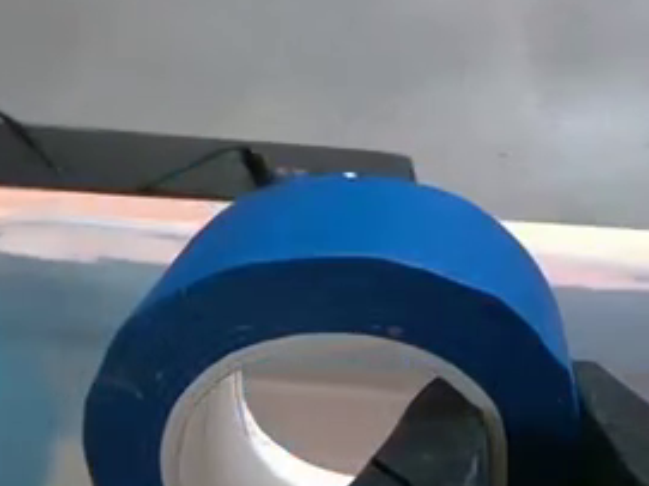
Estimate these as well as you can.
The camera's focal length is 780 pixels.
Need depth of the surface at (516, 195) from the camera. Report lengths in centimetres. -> roughly 113.8 cm
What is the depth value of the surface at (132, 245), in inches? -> roughly 6.0 in
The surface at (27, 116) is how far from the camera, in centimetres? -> roughly 134.6 cm
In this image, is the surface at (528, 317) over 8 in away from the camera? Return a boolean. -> false
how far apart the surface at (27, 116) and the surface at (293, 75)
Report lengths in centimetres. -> roughly 42.9 cm
